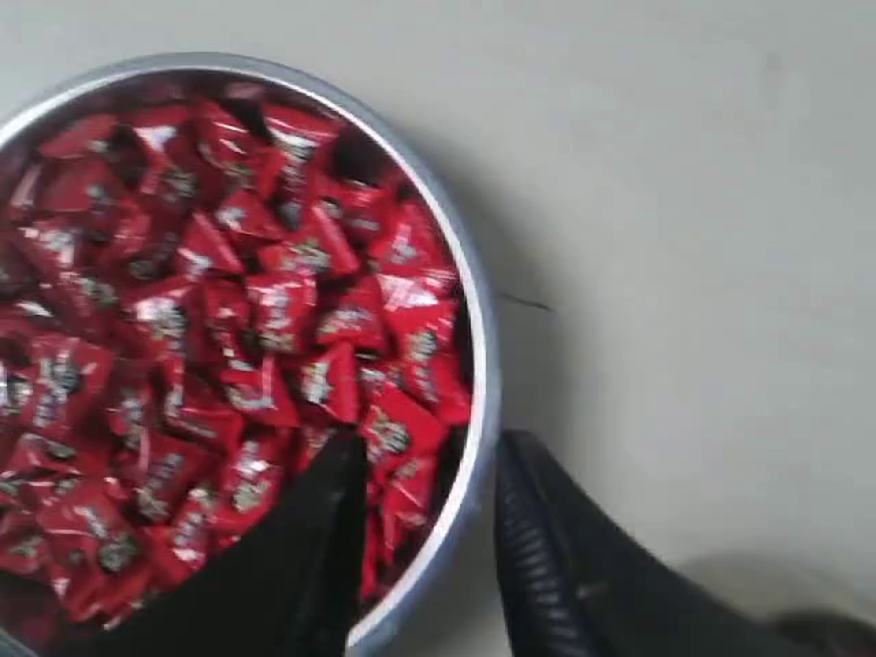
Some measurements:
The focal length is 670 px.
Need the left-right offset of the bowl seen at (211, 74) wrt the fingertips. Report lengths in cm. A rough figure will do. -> left: 8cm
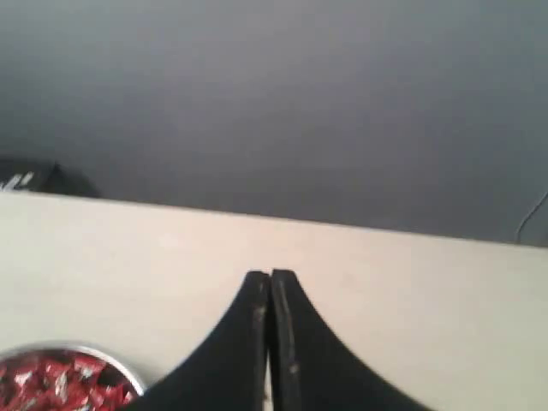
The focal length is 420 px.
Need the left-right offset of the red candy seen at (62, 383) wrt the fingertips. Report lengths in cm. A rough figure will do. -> left: 19cm
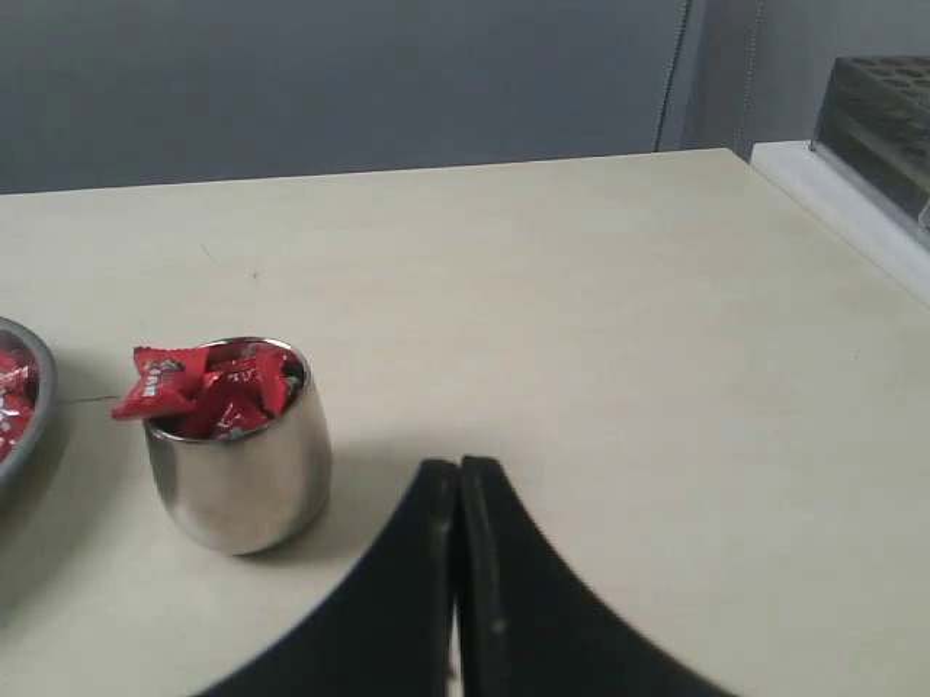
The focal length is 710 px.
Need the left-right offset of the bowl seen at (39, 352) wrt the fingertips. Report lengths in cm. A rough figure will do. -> left: 22cm
